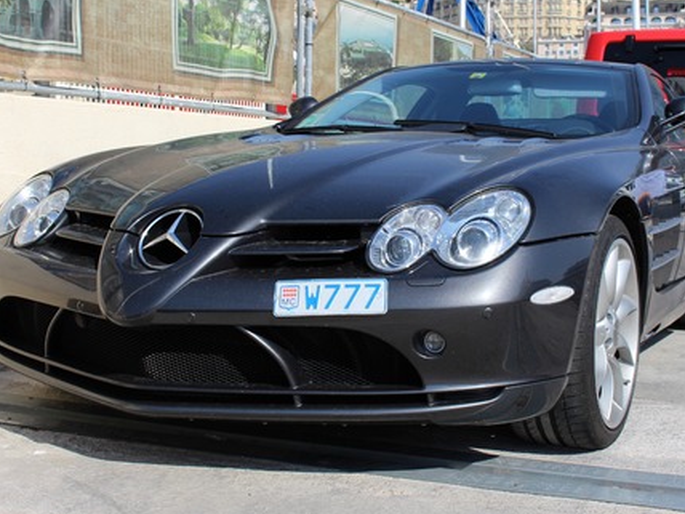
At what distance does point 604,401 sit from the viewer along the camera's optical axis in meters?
3.53

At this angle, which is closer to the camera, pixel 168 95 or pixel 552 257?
pixel 552 257

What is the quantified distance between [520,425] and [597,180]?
0.80m

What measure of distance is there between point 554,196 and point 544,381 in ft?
1.78

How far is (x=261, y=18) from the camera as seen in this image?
24.0ft

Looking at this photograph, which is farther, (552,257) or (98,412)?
(98,412)

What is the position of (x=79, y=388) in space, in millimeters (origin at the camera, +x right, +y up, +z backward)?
(-794, -396, -3429)

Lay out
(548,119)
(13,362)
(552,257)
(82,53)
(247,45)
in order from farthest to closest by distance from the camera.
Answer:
(247,45), (82,53), (548,119), (13,362), (552,257)

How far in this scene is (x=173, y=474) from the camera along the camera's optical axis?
3.33 metres

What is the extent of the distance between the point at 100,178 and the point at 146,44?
94.0 inches

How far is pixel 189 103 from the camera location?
649 centimetres

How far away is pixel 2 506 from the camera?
3.09 m

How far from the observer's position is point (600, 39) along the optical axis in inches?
366

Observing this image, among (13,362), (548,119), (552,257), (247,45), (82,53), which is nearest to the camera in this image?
(552,257)

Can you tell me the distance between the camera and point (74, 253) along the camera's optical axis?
3.55 meters

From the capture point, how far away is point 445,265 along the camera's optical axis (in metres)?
3.04

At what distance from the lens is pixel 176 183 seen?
11.7 ft

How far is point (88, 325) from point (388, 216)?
1.00 meters

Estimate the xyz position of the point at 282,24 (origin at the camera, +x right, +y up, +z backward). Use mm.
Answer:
(-405, 1565, -7557)

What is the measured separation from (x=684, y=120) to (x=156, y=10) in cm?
295

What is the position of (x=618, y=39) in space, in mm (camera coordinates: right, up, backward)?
(2269, 1789, -9125)

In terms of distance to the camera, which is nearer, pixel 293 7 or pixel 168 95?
pixel 168 95

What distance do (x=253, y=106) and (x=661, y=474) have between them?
185 inches
